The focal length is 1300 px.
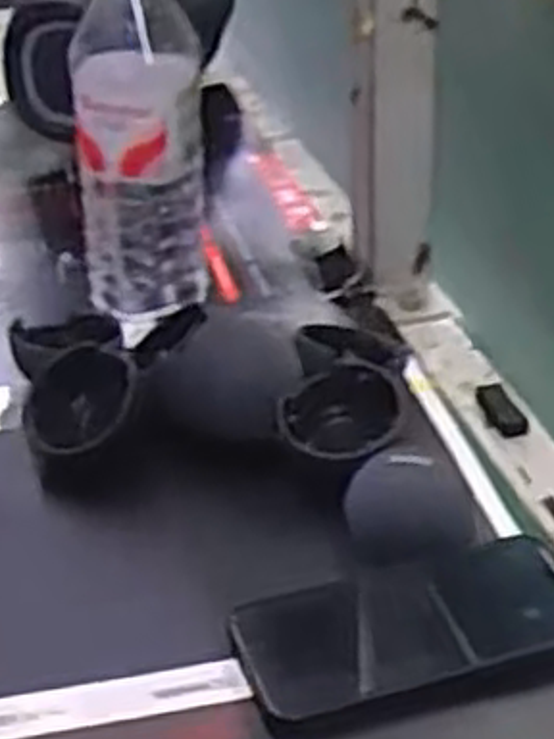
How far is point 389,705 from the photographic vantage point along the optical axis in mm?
498

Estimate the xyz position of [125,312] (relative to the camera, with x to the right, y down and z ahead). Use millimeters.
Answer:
(-86, -32, 753)

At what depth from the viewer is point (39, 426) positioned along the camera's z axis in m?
0.677

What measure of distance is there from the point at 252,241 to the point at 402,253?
11.8 centimetres

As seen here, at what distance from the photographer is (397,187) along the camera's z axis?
764 millimetres

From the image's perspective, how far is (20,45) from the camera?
98.7cm

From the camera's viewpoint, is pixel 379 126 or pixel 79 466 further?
pixel 379 126

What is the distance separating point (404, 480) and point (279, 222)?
349 millimetres

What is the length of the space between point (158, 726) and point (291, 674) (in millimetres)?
56

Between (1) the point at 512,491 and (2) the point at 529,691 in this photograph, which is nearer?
(2) the point at 529,691

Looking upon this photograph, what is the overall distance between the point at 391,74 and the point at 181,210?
13.4 cm

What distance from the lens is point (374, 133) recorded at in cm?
73.0

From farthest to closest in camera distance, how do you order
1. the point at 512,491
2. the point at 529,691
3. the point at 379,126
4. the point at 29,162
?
the point at 29,162
the point at 379,126
the point at 512,491
the point at 529,691

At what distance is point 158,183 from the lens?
70.1 cm

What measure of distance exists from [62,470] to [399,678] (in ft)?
0.721

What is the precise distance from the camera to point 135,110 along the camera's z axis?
0.673 meters

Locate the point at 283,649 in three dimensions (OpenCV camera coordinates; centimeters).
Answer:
(0.3, 11.3, 51.5)

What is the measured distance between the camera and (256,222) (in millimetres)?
899

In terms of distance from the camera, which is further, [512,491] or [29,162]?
[29,162]

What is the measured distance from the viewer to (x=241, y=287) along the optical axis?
831 millimetres

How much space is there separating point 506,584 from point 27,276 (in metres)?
0.411

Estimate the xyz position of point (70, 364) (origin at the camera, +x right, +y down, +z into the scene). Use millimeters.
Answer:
(-106, -2, 671)

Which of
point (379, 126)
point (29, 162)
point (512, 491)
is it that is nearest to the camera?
point (512, 491)
